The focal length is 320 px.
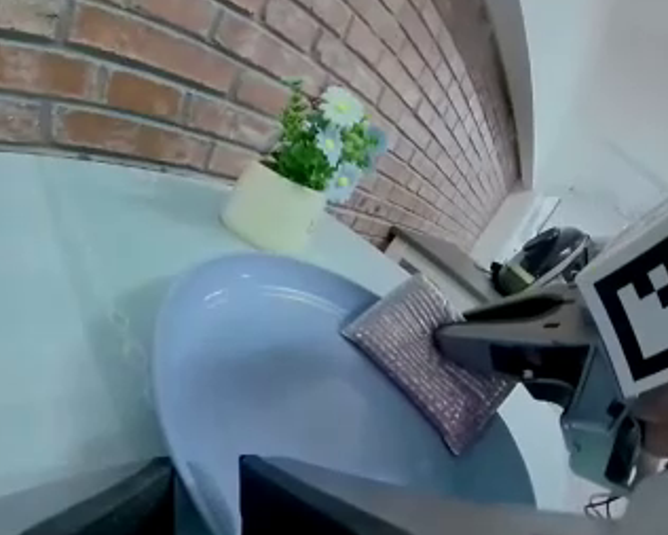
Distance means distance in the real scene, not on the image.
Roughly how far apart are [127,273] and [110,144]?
26.4 cm

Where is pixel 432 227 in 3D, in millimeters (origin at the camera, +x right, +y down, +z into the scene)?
(449, -183, 1545)

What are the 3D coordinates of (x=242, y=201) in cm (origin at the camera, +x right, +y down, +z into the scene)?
(-9.1, -6.9, 32.0)

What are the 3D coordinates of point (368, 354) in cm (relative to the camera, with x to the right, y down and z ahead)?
(2.8, 6.4, 24.5)

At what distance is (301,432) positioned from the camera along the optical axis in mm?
143

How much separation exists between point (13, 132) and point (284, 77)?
0.399 metres

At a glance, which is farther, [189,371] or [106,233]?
[106,233]

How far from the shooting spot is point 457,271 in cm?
111.1

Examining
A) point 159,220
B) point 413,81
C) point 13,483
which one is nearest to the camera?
point 13,483

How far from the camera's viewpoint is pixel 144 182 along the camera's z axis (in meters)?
0.325

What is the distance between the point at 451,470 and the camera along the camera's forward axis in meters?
0.184

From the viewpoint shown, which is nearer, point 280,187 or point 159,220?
point 159,220

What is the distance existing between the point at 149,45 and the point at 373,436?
444mm

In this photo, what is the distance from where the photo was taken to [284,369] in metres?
0.164

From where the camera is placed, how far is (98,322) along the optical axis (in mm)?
127

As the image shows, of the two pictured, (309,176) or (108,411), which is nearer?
(108,411)

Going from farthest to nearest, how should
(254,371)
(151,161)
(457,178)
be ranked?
(457,178) > (151,161) > (254,371)

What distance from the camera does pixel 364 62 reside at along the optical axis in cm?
60.8

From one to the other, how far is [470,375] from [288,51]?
0.494 meters

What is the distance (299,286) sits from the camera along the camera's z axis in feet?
0.789

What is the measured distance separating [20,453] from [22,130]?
36.1cm

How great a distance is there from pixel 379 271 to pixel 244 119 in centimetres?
31.0

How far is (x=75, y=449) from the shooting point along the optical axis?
7.4 cm
